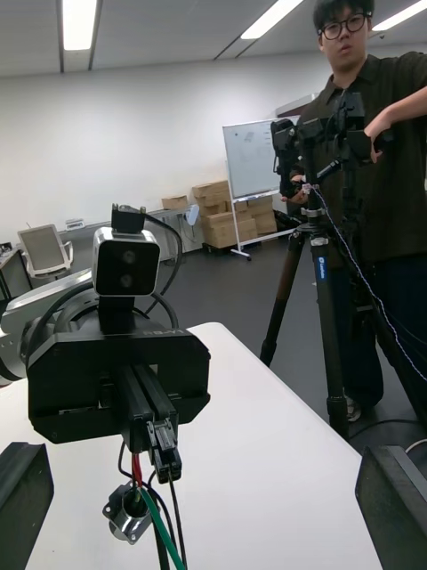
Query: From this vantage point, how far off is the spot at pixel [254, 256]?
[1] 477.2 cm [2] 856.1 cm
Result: [1]
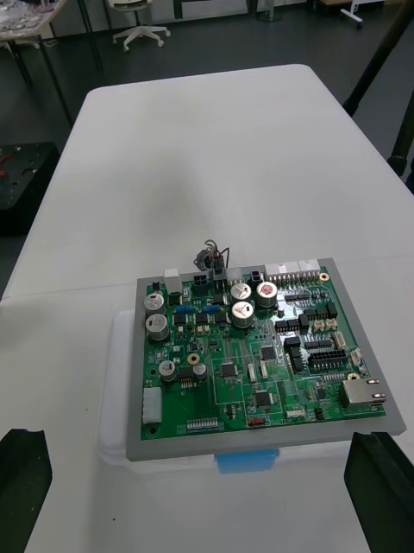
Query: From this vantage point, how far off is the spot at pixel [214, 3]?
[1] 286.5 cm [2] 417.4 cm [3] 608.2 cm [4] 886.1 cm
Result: [2]
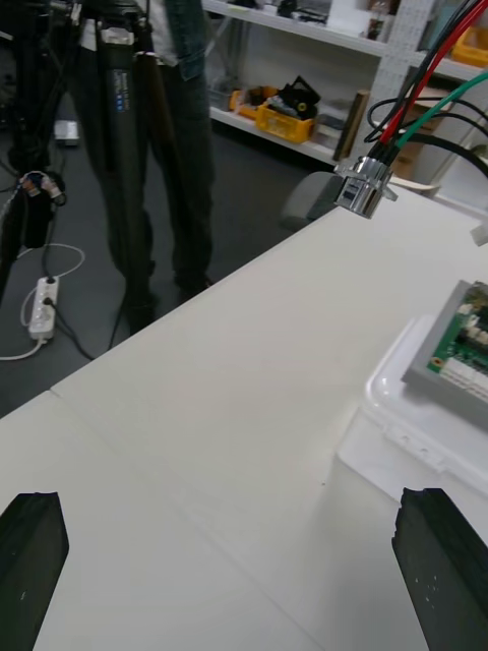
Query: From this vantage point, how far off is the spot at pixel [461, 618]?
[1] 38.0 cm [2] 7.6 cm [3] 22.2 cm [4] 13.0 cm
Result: [2]
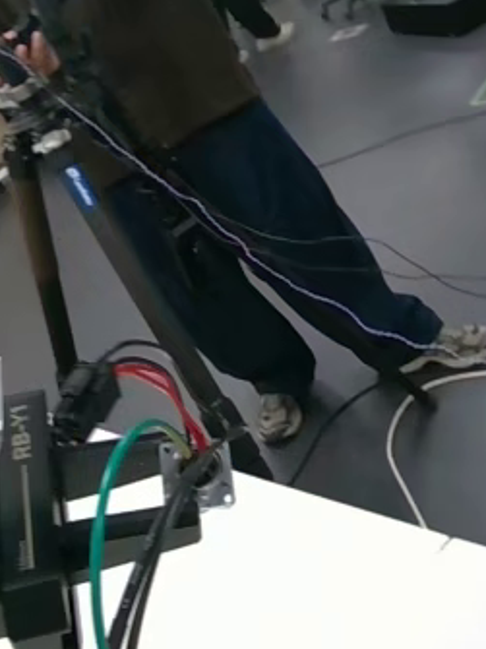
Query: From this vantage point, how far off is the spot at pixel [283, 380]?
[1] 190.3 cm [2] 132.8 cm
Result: [1]
